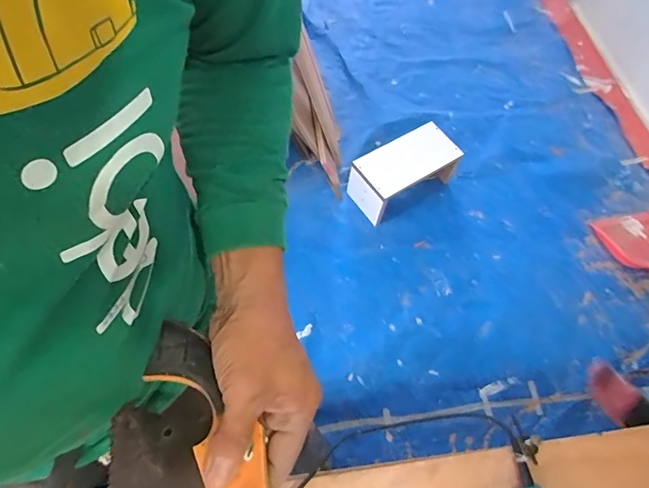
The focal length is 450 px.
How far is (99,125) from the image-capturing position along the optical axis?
0.612ft

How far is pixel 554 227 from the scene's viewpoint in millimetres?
1676

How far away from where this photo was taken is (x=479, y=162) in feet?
5.835

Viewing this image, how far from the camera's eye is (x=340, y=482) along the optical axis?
2.195 feet

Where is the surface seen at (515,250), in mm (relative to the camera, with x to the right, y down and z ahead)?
(692, 24, 1627)

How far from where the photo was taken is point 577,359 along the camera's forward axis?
1.417m

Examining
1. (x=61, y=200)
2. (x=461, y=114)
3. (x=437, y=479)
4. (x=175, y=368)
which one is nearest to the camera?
(x=61, y=200)

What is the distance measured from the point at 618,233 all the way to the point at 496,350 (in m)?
0.764

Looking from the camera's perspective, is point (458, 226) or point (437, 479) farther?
point (458, 226)

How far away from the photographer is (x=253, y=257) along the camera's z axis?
1.132 feet

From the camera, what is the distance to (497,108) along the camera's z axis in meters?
2.048

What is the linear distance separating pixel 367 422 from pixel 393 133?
108.8 cm

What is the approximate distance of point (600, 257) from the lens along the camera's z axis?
64.06 inches

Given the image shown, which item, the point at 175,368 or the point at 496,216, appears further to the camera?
the point at 496,216

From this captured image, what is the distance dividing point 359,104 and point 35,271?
1851 millimetres

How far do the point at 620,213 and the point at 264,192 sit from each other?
1.877 meters

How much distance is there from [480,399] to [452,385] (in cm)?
9.0

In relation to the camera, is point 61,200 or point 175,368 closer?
point 61,200

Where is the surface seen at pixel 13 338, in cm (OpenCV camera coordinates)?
(-15.2, 4.6, 22.3)

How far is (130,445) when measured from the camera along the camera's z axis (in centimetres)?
32.9

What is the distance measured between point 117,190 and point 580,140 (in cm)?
212.7

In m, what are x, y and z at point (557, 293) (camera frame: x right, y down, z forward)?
(0.812, 0.173, 1.569)

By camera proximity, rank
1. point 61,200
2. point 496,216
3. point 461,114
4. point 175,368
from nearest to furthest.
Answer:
point 61,200 < point 175,368 < point 496,216 < point 461,114
